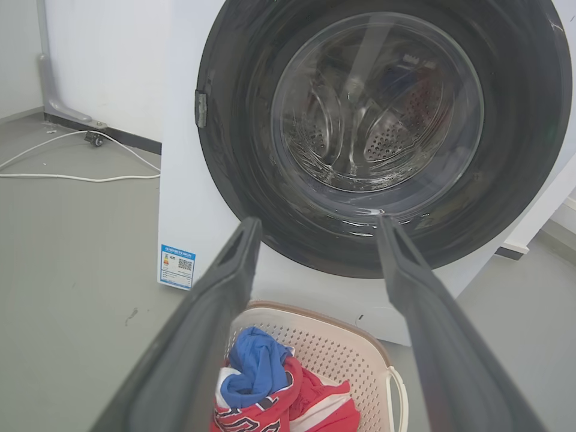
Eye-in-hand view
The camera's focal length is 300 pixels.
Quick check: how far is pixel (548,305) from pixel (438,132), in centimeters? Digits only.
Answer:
104.2
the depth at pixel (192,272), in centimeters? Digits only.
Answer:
64.4
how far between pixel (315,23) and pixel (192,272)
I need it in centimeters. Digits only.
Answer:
51.6
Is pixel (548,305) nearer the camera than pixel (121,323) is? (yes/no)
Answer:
no
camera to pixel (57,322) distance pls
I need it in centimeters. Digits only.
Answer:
60.2
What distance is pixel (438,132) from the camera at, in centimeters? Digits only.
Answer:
43.3
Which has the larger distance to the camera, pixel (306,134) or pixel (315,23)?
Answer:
pixel (306,134)
